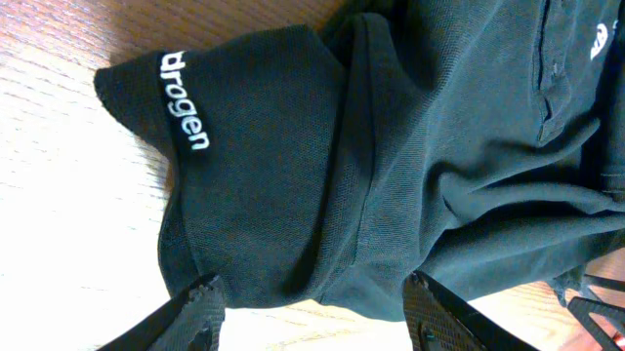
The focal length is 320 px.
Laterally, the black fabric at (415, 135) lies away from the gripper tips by 42 millimetres right.
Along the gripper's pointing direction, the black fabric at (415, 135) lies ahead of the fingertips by 53 millimetres.
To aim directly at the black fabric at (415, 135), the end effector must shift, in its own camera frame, up.
